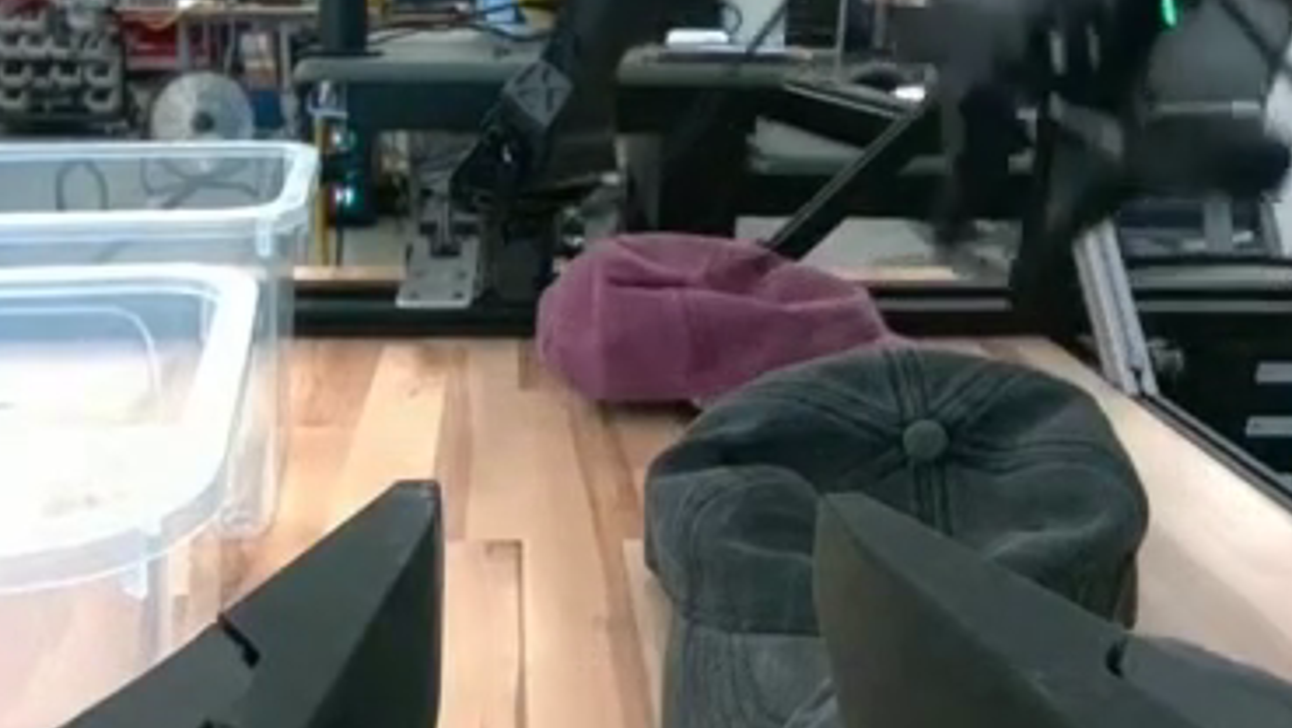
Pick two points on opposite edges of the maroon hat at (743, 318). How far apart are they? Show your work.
Real span ≈ 19.3 cm
Edges: (540, 318), (877, 318)
Apparent span = 877 − 540 = 337 px
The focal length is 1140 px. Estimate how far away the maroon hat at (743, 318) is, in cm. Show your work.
Distance from the camera = focal length × real span ÷ apparent span = 1140 × 19.3 ÷ 337 = 65.3 cm
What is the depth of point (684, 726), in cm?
33.6
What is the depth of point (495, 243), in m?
0.76
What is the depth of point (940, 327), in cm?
79.2
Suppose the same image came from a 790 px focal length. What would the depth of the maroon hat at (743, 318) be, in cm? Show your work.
Distance from the camera = focal length × real span ÷ apparent span = 790 × 19.3 ÷ 337 = 45.2 cm
